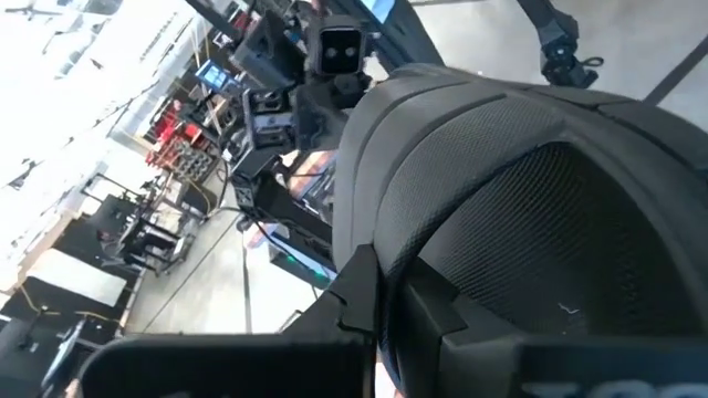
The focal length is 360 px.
<question>distance from the point at (229, 321) to the point at (133, 157) (m)?</question>
<answer>The direct distance between the point at (229, 321) and the point at (133, 157) works out to 3.04 metres.</answer>
<question>Give me the depth of the point at (278, 27). (in m)</question>
<answer>Looking through the camera, the point at (278, 27) is about 0.36 metres away.</answer>
<question>The point at (278, 27) to the point at (198, 221), how far (m)?</question>
<answer>As the crow flies, the point at (278, 27) to the point at (198, 221) is 5.96 metres.</answer>
<question>distance from the point at (33, 77) to the point at (30, 331) (m)?</question>
<answer>The direct distance between the point at (33, 77) and the point at (30, 331) works out to 2.85 metres.</answer>
<question>Estimate how far from the lens the point at (198, 221) is. (in m)</question>
<answer>The camera is separated from the point at (198, 221) by 5.76 metres.</answer>
<question>Depth of the point at (33, 77) from the viewer (m)?</question>
<answer>Relative to the camera, the point at (33, 77) sits at a depth of 4.13 metres.</answer>
